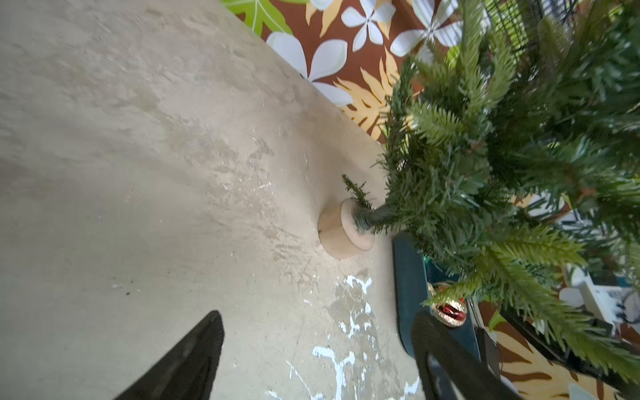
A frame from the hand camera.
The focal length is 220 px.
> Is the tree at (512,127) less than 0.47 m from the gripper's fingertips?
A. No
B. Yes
B
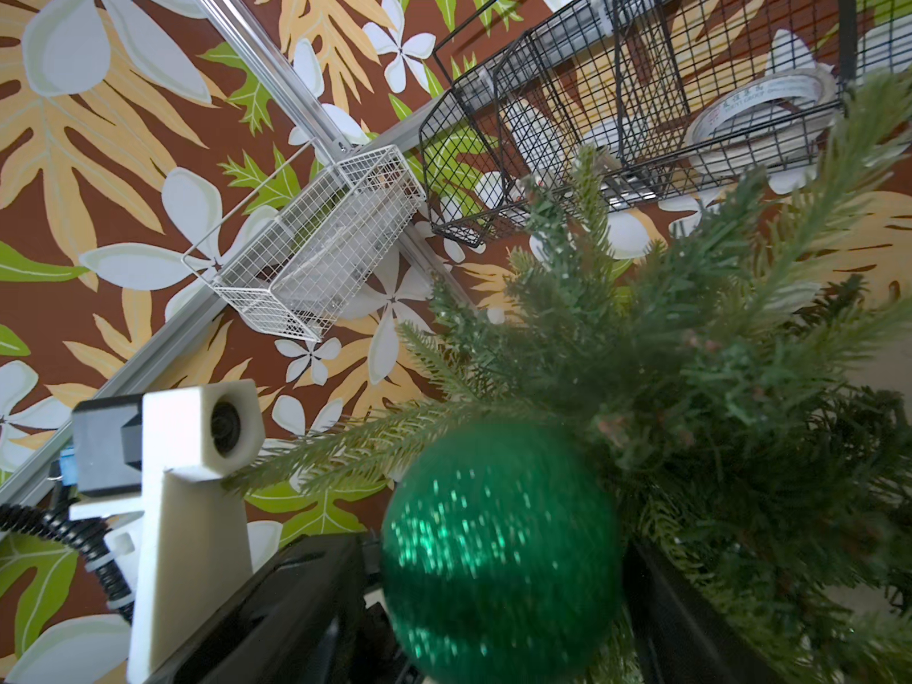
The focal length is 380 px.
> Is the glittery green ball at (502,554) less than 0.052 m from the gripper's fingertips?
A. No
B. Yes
B
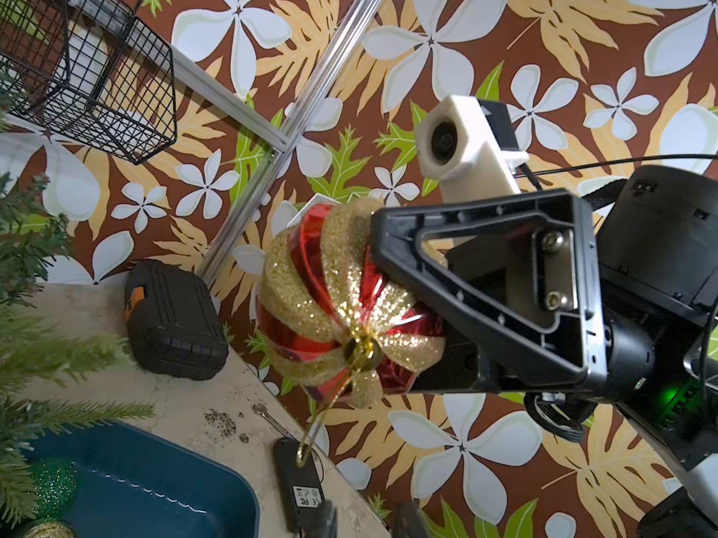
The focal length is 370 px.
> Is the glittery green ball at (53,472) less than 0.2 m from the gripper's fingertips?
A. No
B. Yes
A
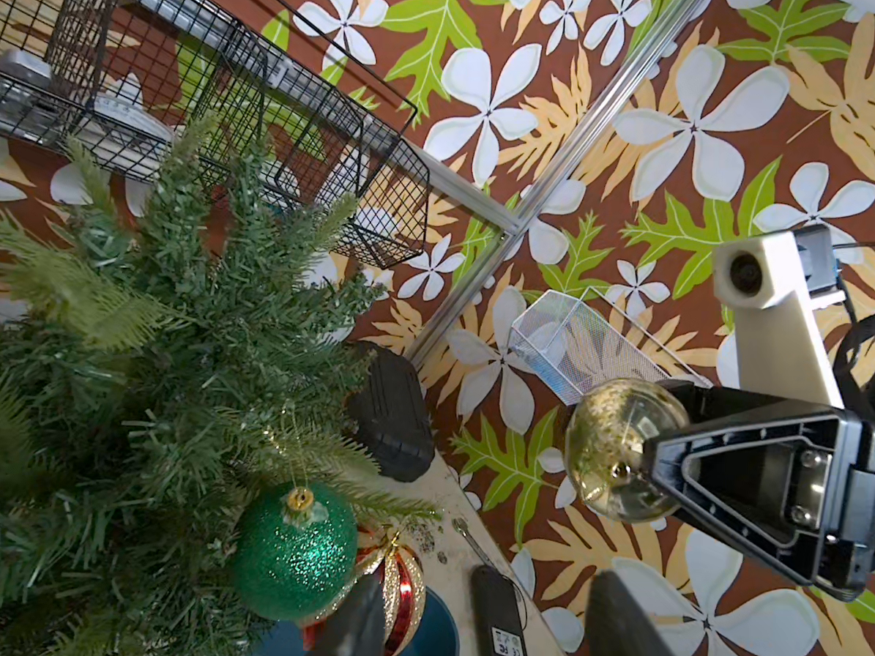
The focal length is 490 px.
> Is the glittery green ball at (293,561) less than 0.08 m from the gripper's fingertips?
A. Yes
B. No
B
